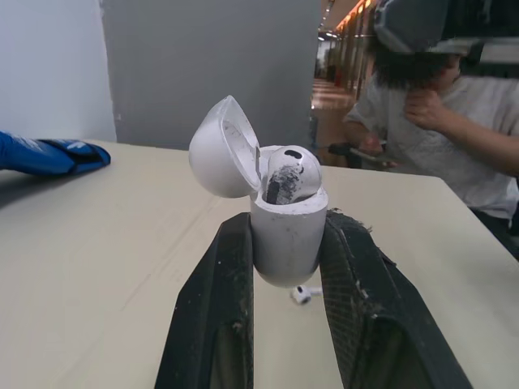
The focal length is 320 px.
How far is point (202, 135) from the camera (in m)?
0.076
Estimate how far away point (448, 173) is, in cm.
89.0
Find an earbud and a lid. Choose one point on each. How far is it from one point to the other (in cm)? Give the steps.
Earbud: pixel (294, 168), depth: about 8.3 cm
Lid: pixel (224, 147), depth: about 7.4 cm
Difference in the image plane: about 1.8 cm
Depth difference = 8.3 - 7.4 = 0.9 cm
Distance = sqrt(difference in the image plane^2 + depth difference^2) = sqrt(1.8^2 + 0.9^2) = 2.0 cm
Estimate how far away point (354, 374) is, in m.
0.066
